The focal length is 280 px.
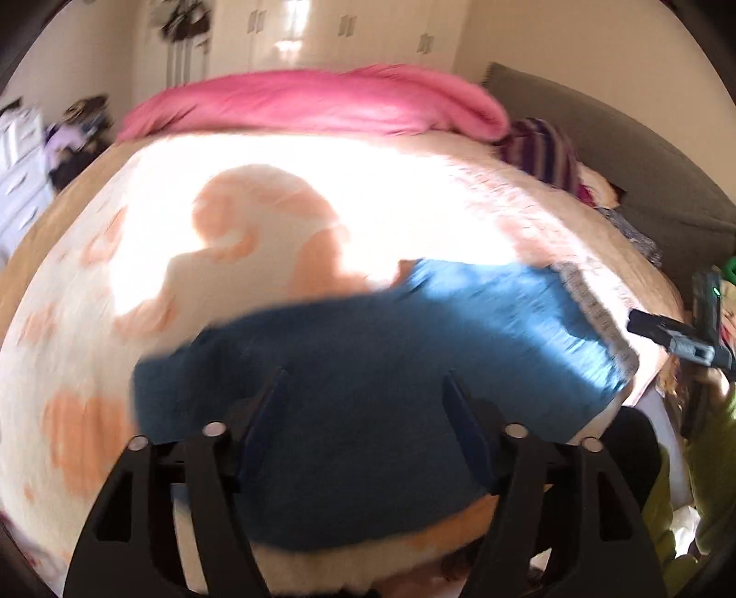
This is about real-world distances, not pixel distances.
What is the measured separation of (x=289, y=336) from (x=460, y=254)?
262 mm

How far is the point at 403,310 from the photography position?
10.07 inches

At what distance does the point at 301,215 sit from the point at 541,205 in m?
0.638

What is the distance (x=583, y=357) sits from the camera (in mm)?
261

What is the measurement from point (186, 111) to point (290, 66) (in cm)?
200.5

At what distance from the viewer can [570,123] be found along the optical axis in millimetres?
1101

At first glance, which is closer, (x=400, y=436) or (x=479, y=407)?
(x=479, y=407)

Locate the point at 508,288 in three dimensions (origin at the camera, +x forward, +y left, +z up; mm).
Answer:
(319, -177, 19)

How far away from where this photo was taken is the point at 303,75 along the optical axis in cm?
84.9

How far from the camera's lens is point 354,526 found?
0.131 metres

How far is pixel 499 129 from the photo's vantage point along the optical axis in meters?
1.095

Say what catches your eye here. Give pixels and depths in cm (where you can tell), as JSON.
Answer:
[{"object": "pink duvet", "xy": [312, 100], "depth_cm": 66.0}, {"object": "striped cloth", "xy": [547, 152], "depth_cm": 88.2}, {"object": "white lace hem", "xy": [592, 317]}]

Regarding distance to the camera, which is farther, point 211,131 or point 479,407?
point 211,131

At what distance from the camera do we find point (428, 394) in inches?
8.14

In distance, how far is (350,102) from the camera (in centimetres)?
70.5

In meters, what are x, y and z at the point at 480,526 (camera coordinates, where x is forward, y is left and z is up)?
(0.156, -0.090, -0.174)

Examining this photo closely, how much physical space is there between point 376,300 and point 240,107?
736 mm
